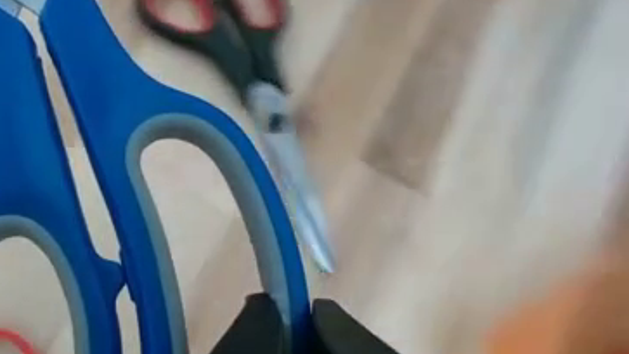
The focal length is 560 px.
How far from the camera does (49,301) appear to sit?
246 mm

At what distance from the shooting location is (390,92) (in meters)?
0.32

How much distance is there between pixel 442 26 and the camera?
34.7 centimetres

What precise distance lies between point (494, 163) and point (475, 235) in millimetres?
43

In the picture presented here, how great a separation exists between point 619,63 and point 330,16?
0.569ft

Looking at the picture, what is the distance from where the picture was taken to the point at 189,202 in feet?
0.91

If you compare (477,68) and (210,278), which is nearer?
(210,278)

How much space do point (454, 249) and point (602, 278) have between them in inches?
3.12

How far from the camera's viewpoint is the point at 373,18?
13.38 inches

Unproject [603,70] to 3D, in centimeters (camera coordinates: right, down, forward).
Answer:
(16.7, -6.1, 35.9)

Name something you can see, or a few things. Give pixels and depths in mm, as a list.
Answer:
- blue scissors (61, 209): 98 mm

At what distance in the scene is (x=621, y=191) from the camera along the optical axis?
1.087 feet

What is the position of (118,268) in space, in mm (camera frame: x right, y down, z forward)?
(-37, 17, 103)

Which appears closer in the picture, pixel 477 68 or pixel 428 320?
pixel 428 320

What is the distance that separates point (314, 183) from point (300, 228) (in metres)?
0.03

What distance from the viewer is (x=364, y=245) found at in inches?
11.36

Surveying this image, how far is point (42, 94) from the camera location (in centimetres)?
10.0

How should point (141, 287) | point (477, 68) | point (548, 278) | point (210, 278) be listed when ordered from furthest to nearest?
point (477, 68)
point (548, 278)
point (210, 278)
point (141, 287)
